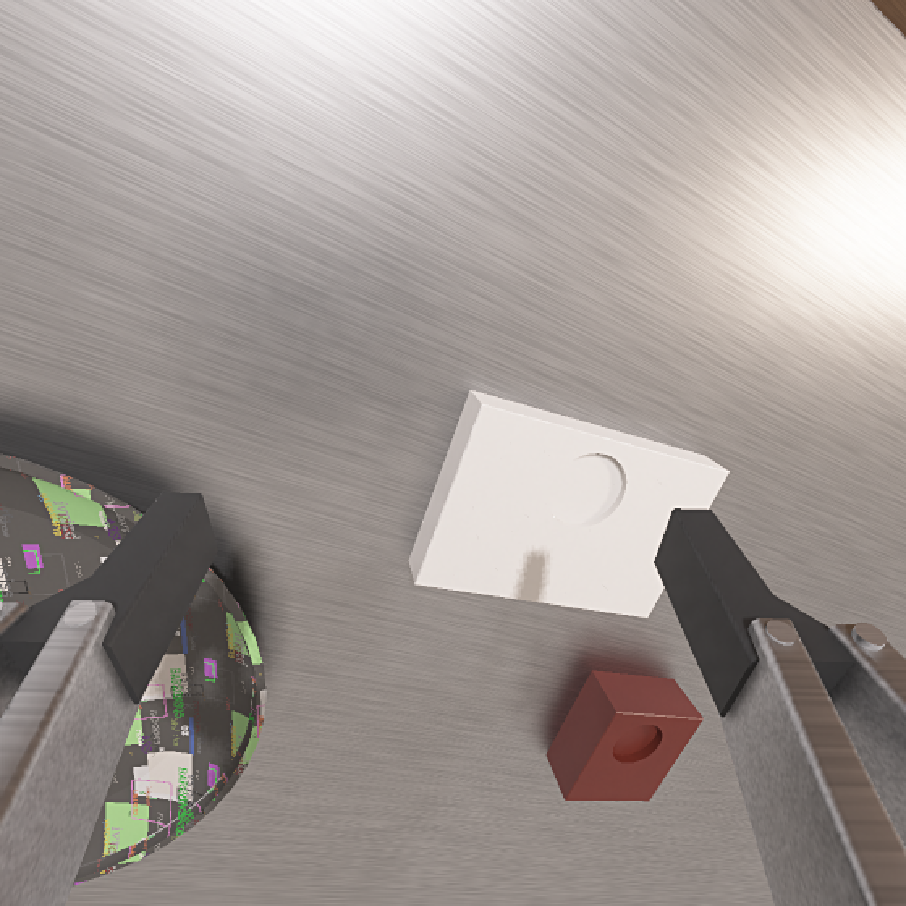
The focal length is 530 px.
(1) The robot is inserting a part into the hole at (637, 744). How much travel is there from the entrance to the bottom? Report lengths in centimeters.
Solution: roughly 0.5 cm
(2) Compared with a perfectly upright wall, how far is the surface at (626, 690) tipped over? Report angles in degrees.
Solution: roughly 0°
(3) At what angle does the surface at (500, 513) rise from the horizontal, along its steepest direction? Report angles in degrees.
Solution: roughly 0°
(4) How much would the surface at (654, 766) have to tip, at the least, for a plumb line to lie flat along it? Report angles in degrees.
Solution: roughly 90°
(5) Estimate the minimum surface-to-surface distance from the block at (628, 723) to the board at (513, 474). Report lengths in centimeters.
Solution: roughly 5.1 cm
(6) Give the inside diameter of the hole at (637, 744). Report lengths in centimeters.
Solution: roughly 2.9 cm
